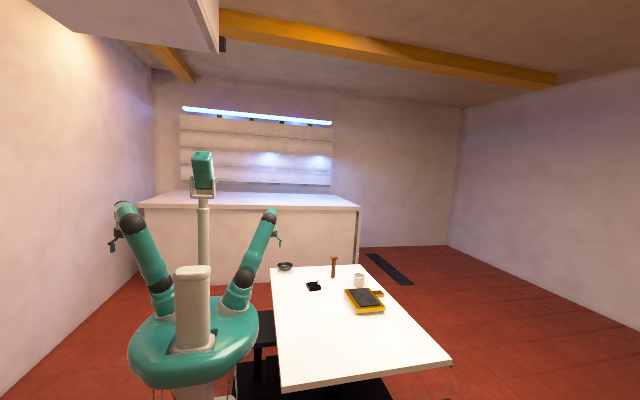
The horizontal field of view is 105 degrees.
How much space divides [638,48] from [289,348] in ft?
14.309

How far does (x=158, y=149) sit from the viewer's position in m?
4.163

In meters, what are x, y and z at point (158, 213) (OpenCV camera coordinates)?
(-2.018, 0.169, 3.090)

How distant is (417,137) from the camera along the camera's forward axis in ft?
17.301

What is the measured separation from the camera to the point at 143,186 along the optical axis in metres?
3.791

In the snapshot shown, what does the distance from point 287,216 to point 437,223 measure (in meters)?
3.905

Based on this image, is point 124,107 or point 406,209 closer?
point 124,107

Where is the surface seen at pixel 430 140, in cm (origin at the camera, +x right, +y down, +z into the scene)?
(239.4, -128.9, 535.8)

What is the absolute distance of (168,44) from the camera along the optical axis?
2014 millimetres

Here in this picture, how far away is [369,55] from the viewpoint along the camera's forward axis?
2.741 m

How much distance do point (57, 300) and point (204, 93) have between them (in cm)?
338.3

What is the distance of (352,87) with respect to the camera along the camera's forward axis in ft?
14.327

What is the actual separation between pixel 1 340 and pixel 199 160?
2.121 meters

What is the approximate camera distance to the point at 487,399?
1916 mm

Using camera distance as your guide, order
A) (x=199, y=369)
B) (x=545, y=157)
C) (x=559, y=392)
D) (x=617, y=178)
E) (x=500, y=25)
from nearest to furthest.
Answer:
(x=199, y=369) < (x=559, y=392) < (x=500, y=25) < (x=617, y=178) < (x=545, y=157)

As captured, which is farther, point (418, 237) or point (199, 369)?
point (418, 237)

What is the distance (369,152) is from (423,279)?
8.484 ft

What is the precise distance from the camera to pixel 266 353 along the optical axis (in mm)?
2247

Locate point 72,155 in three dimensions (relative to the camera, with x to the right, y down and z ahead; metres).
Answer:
(-2.336, -0.420, 2.334)

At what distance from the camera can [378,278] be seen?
389.9 centimetres

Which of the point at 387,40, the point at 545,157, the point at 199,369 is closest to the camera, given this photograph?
the point at 199,369

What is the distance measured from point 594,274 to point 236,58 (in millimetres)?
5640

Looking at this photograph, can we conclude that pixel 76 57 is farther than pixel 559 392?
Yes
